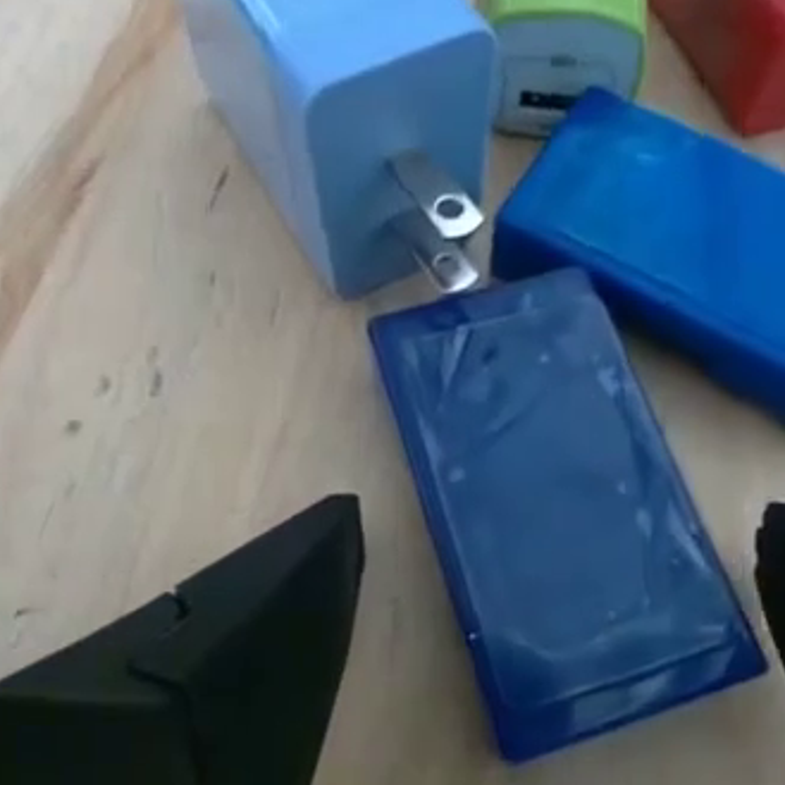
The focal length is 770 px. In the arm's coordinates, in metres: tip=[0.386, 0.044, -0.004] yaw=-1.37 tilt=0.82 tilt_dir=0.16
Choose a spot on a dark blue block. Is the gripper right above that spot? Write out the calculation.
Dark blue block: pixel (561, 502)
Spot straight below the gripper: (553, 525)
Gap right in the picture ~ 0.000 m
Gap up in the picture ~ 0.000 m
Picture right, in the arm's axes = (cos(yaw), sin(yaw)) = (cos(-1.37), sin(-1.37)) = (0.199, -0.980)
Picture up, in the arm's axes = (-sin(yaw), cos(yaw)) = (0.980, 0.199)
Move = gap right * picture right + gap up * picture up = 0.000 * (0.199, -0.980) + 0.000 * (0.980, 0.199) = (0.000, 0.000) m
Goal = tip + move = (0.386, 0.044) + (0.000, 0.000) = (0.386, 0.044) m
Distance to move = sqrt(0.000**2 + 0.000**2) = 0.000 m
Lined up (within 0.02 m)? 0.000 < 0.02, so yes
